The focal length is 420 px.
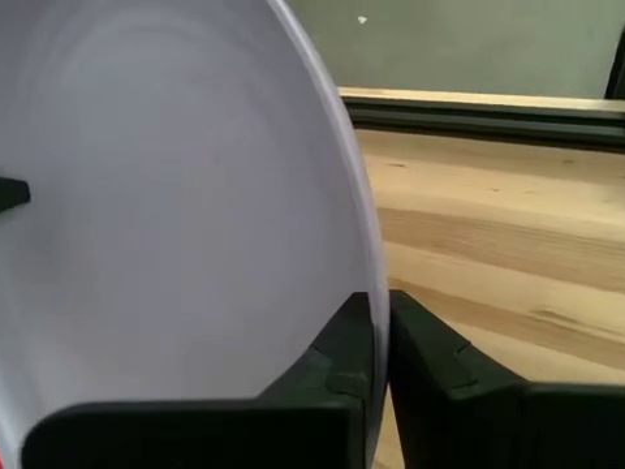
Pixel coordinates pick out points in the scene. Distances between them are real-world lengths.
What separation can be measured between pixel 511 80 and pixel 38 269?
1.459 m

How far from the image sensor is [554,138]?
0.292 metres

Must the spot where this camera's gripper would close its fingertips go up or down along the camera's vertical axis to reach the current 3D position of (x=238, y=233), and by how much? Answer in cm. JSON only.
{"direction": "up", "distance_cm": 1.9}

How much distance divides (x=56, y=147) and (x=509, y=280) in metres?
0.260

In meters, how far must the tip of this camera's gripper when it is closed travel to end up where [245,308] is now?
0.041

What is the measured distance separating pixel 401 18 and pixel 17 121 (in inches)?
67.12

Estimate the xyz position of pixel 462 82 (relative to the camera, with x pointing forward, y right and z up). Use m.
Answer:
(1.394, 0.507, 0.511)

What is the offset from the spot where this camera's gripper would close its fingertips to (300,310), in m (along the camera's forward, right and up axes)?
(0.004, -0.020, -0.001)

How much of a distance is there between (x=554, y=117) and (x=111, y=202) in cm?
28.9

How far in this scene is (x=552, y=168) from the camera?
0.285 m

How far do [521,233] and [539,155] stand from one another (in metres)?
0.062

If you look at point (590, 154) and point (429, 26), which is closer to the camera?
point (590, 154)

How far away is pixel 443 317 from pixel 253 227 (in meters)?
0.200

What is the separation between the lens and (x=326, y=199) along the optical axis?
0.098 m

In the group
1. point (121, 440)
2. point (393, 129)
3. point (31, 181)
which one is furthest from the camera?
point (393, 129)

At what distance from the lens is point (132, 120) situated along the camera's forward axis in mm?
150

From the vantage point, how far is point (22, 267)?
0.670ft

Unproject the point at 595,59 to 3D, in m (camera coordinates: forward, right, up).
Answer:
(1.225, 0.859, 0.532)

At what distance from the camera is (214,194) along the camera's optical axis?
12.9cm

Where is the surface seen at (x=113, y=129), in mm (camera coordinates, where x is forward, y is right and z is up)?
(157, -72, 38)

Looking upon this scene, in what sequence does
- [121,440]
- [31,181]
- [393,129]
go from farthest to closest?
[393,129]
[31,181]
[121,440]

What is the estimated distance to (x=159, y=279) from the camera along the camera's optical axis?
153 millimetres

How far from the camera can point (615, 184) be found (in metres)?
0.263

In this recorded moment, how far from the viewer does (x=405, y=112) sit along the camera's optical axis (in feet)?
1.139

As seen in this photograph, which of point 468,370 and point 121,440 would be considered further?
point 468,370

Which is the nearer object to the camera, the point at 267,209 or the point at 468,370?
the point at 468,370

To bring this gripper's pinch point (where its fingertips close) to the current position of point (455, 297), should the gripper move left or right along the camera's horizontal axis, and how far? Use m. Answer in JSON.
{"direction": "right", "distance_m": 0.080}
